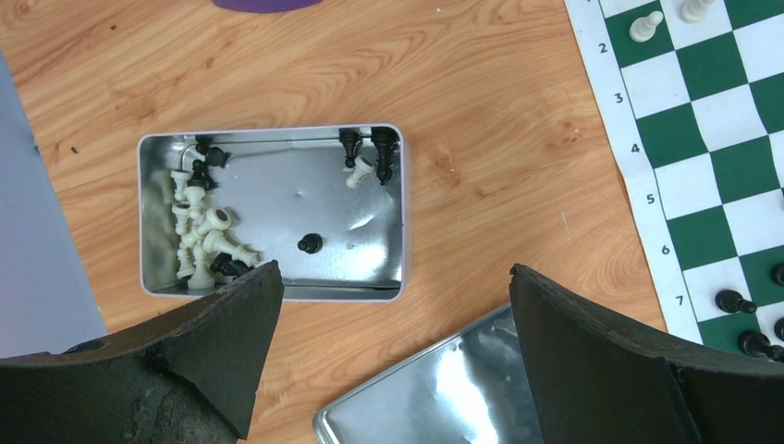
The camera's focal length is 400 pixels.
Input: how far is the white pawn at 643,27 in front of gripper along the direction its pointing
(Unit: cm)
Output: approximately 19.2 cm
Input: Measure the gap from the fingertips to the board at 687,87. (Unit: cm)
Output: approximately 25.9 cm
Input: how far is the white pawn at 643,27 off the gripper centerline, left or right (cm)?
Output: right 16.6 cm
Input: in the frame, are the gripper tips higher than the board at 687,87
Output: no
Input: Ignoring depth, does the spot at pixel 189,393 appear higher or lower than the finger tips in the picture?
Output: lower
